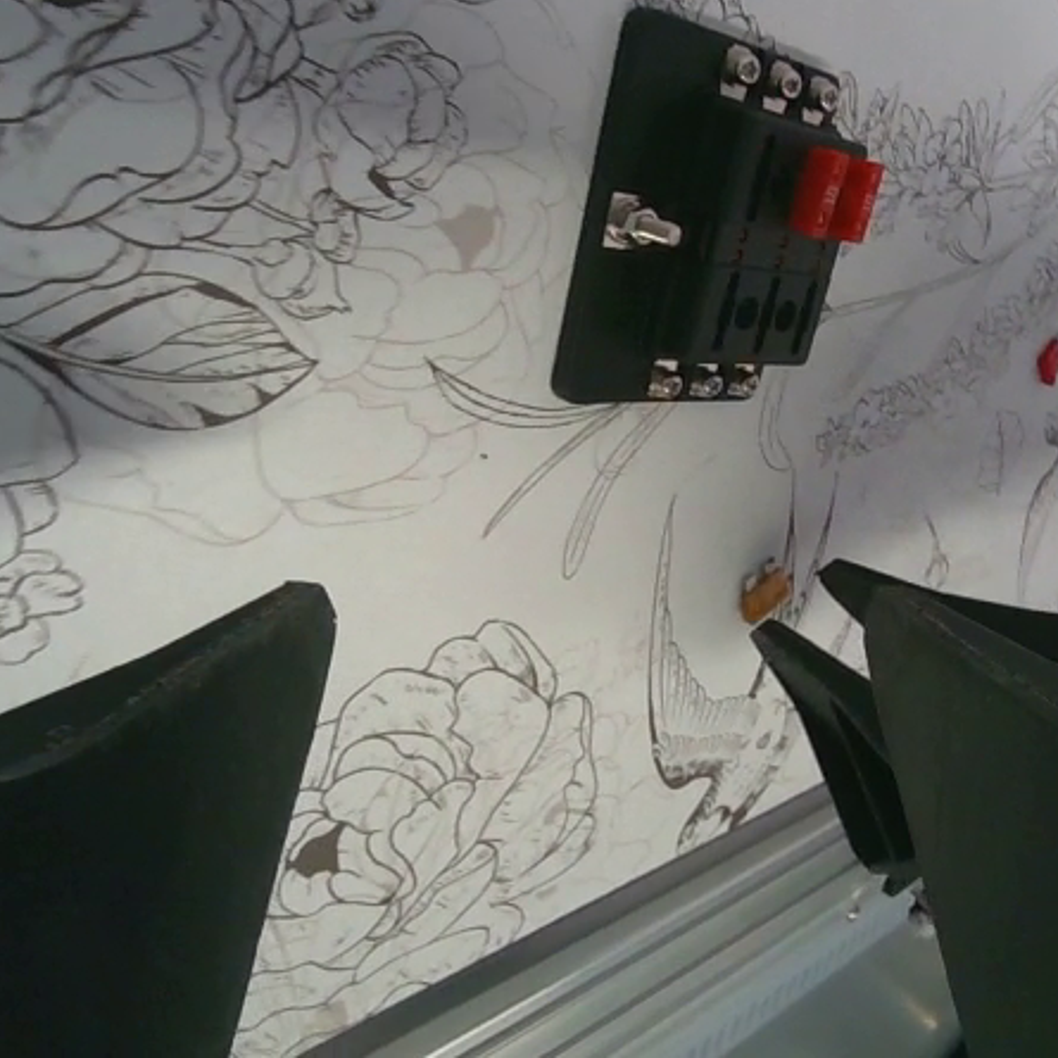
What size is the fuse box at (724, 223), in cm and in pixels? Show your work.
Actual size: about 8.5 cm
Edges: (689, 399), (761, 43)
Size in pixels = sqrt((761 - 689)^2 + (399 - 43)^2) = 363 px
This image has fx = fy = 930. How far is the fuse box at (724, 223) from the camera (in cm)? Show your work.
Depth = focal length * actual size / size in pixels = 930 * 8.5 / 363 = 21.8 cm
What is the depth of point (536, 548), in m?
0.236
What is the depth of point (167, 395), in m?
0.162
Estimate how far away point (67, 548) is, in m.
0.161
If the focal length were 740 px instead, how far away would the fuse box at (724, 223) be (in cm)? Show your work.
Depth = focal length * actual size / size in pixels = 740 * 8.5 / 363 = 17.3 cm
